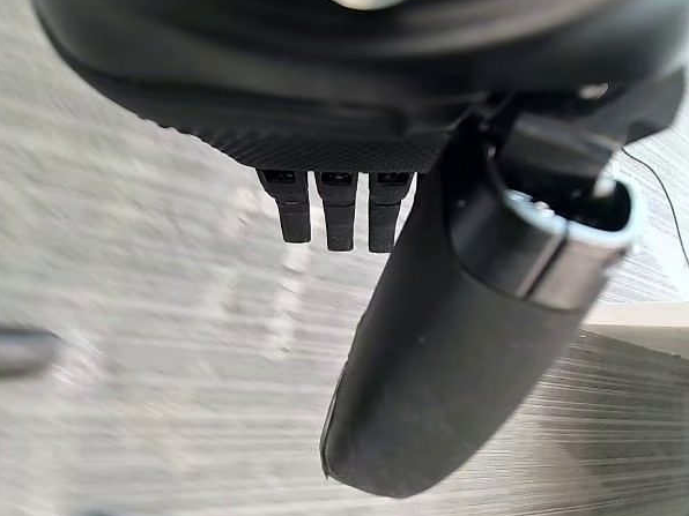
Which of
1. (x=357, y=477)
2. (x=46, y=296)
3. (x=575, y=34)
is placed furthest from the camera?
(x=46, y=296)

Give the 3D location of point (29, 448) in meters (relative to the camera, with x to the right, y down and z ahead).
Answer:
(-0.436, 0.264, 0.483)

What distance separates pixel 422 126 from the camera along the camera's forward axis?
5.1 cm

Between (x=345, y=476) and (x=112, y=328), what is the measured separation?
57.7cm

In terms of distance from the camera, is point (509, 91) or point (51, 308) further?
point (51, 308)

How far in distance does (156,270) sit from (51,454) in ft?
0.96

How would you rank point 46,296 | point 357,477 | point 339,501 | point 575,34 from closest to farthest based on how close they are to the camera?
point 575,34
point 357,477
point 46,296
point 339,501

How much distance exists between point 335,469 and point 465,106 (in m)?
0.08

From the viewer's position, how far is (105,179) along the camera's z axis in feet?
1.78

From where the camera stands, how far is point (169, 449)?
0.56 m

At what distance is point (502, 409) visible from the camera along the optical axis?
6.0 cm

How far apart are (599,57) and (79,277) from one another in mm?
638

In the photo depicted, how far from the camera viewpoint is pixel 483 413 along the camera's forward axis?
0.06m

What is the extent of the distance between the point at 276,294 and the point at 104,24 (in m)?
0.62

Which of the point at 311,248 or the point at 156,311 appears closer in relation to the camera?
the point at 156,311

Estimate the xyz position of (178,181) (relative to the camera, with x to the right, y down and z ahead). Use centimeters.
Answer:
(-27.1, -12.5, 58.8)

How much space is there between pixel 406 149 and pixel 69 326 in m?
0.61

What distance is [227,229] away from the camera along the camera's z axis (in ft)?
2.04

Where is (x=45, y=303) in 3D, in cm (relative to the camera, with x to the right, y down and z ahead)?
(-41.6, 6.3, 50.1)

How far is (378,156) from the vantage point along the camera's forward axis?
0.07 m

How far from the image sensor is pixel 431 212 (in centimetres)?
5.3

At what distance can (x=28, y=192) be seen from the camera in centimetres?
49.6

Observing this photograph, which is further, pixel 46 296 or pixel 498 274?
pixel 46 296
